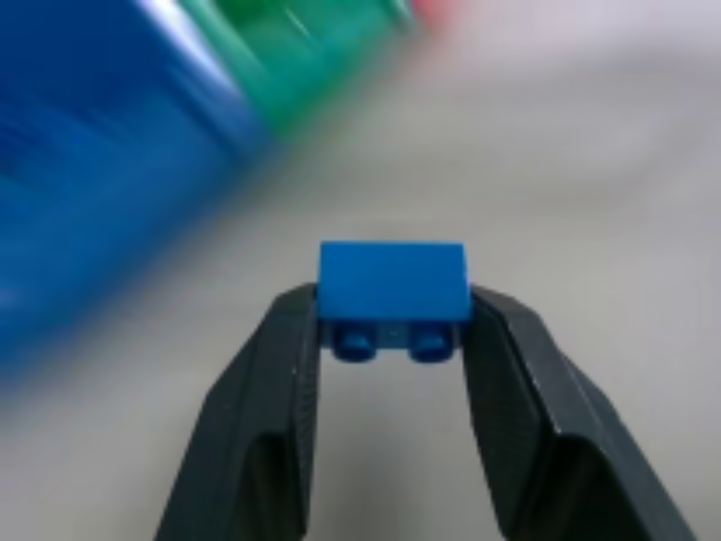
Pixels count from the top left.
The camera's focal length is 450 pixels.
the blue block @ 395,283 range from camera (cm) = 9.2
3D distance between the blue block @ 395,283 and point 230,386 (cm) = 4.0
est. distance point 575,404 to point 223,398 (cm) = 5.0
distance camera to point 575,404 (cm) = 6.1
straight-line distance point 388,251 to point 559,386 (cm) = 4.5
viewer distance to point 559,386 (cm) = 6.3
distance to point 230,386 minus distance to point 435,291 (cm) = -2.5
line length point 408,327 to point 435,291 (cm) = 0.9
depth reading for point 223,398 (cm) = 6.5
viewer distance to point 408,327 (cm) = 9.1
